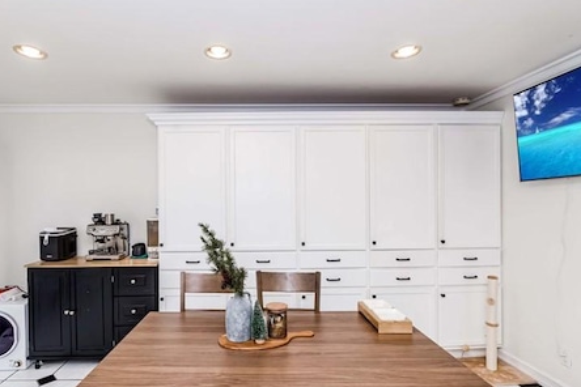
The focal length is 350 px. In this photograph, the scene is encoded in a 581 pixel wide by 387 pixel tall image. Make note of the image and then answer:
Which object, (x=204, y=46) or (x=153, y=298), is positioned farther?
(x=153, y=298)

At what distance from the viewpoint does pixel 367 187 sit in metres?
3.12

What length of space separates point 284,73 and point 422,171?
4.84 ft

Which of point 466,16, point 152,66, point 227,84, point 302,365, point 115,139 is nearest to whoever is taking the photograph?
point 302,365

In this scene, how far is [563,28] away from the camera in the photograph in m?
2.17

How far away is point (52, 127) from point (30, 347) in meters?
2.07

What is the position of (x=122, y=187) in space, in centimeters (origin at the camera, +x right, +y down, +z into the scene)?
(-172, -6, 341)

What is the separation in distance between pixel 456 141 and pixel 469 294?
1347mm

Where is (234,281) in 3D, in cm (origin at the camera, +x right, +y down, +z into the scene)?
(-27, 42, 163)

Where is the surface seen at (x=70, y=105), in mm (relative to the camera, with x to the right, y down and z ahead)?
(-2197, -874, 3303)

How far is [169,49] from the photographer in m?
2.17

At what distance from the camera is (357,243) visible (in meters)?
3.10

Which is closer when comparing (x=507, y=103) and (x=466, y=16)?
(x=466, y=16)

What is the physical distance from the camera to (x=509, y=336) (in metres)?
3.17

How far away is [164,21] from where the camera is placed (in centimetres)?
184

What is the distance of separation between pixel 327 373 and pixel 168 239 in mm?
2012

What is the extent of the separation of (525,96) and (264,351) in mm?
2632

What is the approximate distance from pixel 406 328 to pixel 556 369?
179cm

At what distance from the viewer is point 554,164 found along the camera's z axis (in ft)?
8.56

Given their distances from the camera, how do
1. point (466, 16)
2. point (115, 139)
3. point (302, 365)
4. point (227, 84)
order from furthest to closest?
point (115, 139)
point (227, 84)
point (466, 16)
point (302, 365)

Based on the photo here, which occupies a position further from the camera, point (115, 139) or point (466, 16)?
point (115, 139)

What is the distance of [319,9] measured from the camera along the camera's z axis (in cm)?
181

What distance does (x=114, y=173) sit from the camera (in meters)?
3.40
